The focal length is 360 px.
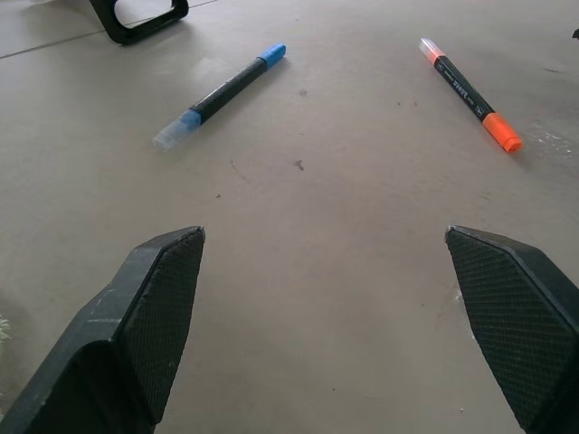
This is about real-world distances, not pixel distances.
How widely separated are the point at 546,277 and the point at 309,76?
213mm

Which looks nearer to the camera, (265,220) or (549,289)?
(549,289)

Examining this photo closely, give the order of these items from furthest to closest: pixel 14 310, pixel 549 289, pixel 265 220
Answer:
pixel 265 220 > pixel 14 310 > pixel 549 289

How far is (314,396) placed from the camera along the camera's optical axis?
0.119 m

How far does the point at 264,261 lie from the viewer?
15.3 cm

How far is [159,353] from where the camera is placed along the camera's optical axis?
6.9cm

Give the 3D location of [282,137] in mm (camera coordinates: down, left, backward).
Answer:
(-47, 4, -207)

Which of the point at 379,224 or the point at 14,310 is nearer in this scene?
the point at 14,310

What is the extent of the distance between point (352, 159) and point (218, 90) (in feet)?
0.300

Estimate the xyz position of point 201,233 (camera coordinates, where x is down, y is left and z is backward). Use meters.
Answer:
(0.004, 0.024, -0.099)

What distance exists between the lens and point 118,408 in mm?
60

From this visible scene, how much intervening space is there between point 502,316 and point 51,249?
0.159 m

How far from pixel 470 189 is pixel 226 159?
13.4cm

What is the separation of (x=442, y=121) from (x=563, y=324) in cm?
19.8

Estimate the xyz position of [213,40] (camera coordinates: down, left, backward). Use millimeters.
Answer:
(-133, 57, -264)

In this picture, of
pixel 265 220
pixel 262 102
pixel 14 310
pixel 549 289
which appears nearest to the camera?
pixel 549 289

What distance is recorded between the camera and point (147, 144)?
7.52 inches

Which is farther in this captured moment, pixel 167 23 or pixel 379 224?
pixel 167 23

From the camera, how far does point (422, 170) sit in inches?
7.89

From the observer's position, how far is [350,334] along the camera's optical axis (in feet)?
0.440

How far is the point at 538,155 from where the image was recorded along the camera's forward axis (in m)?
0.218

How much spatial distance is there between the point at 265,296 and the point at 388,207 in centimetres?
7.9

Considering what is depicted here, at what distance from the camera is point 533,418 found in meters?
0.064
